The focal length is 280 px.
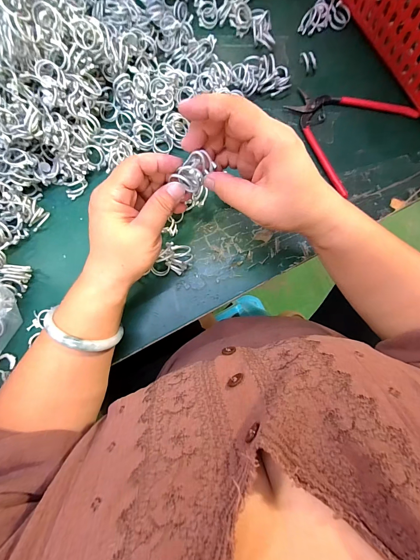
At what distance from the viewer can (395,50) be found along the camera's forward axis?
32.1 cm

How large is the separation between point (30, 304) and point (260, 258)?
0.263 meters

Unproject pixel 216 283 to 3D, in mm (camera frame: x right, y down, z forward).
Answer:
(8, 4, 316)

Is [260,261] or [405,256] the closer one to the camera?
[405,256]

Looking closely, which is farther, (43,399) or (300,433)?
(43,399)

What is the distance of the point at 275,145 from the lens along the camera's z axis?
0.181m

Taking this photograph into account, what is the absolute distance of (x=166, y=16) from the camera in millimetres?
342

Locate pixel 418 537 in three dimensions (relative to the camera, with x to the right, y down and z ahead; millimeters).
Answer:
(88, 108, 118)

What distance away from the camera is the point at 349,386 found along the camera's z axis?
0.573 feet

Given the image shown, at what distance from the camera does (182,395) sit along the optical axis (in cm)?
20.2

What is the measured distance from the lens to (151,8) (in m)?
0.336

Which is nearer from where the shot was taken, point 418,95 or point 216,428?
point 216,428

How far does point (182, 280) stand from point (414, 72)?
0.362m

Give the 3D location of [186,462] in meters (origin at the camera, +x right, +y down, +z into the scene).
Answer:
(-0.014, 0.106, 0.163)

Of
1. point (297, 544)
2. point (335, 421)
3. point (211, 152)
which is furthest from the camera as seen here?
point (211, 152)

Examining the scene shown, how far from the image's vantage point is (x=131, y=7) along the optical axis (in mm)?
326

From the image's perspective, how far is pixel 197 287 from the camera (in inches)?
12.45

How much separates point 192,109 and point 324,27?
0.325 m

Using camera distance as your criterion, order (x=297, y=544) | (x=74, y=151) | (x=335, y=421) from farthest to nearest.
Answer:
1. (x=74, y=151)
2. (x=335, y=421)
3. (x=297, y=544)

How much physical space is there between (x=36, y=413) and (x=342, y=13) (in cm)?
56.9

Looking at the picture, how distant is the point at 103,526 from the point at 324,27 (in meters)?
0.547

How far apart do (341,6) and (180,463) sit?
529 mm

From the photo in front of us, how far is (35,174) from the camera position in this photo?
30.9cm
